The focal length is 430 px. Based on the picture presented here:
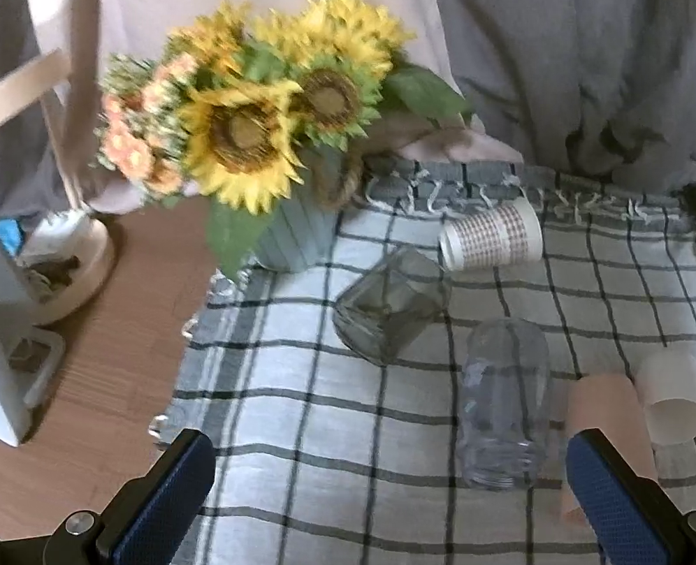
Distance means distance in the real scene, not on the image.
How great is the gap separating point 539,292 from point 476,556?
0.27 meters

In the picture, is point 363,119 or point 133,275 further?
point 133,275

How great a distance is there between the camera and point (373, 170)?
51.9 cm

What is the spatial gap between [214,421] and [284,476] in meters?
0.08

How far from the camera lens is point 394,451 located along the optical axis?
12.19 inches

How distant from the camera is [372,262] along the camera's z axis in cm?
46.0

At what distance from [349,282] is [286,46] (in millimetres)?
242

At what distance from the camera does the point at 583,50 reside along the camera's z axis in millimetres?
363

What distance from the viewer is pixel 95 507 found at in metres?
0.29

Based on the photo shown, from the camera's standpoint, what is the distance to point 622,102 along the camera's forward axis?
0.40 metres

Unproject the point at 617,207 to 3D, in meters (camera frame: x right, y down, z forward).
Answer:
(0.350, -0.105, 0.479)

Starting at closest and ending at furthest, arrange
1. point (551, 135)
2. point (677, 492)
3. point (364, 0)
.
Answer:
point (677, 492) → point (364, 0) → point (551, 135)

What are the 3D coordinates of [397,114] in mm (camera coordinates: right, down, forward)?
(56, -203, 486)

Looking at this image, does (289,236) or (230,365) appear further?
(289,236)

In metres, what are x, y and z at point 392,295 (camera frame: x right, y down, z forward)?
(0.041, 0.012, 0.399)

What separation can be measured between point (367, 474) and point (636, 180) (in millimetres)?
477

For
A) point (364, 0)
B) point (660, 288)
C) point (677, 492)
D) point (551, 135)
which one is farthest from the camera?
point (551, 135)

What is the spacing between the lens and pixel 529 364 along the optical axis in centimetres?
28.3

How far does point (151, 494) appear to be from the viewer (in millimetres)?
78

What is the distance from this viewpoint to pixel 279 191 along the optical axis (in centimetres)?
28.3

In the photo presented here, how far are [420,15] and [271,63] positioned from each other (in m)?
0.23

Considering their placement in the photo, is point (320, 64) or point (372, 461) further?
point (372, 461)

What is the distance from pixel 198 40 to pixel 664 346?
511 mm
